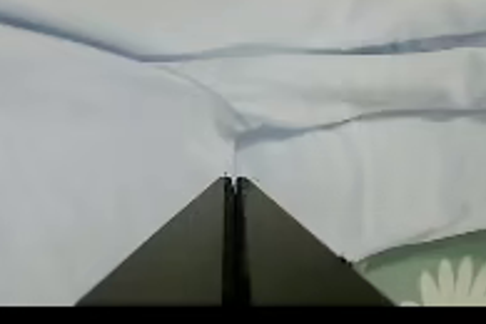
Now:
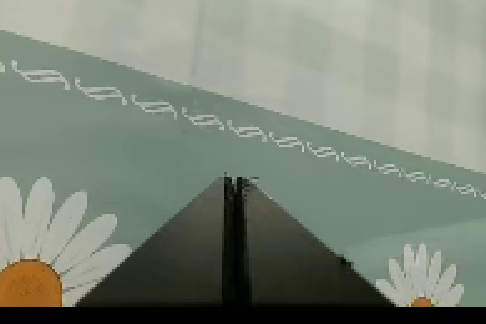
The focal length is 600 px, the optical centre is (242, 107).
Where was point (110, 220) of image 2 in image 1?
out of view
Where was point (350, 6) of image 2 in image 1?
[281, 8]
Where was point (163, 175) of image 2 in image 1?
out of view
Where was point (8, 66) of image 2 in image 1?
out of view
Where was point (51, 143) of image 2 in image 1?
out of view
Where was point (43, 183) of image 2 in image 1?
out of view
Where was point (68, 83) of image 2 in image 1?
out of view
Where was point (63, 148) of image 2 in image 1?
out of view
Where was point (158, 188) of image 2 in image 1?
out of view
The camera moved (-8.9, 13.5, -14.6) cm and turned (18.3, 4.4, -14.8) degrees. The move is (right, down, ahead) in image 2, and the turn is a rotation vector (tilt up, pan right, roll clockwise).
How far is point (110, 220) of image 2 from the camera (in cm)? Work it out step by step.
Same point in image 1: out of view, so can't triangulate
Depth by eye ≈ 33.3 cm
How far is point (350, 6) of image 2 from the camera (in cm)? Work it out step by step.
Same point in image 1: (281, 8)
Lens distortion: small
With the camera's turn undone = (281, 8) rotated by (-18.3, -4.4, 14.8) degrees = (234, 207)
Parallax in y = 207 - 6 = 201 px
Pixels from centre = 207 - 107 = 100 px
Depth = (focal length * move down - pixels from centre * move ahead) / parallax = (600 * 13.5 - 100 * (-14.6)) / 201 = (8100 - (-1460)) / 201 = 9560 / 201 = 47.6 cm
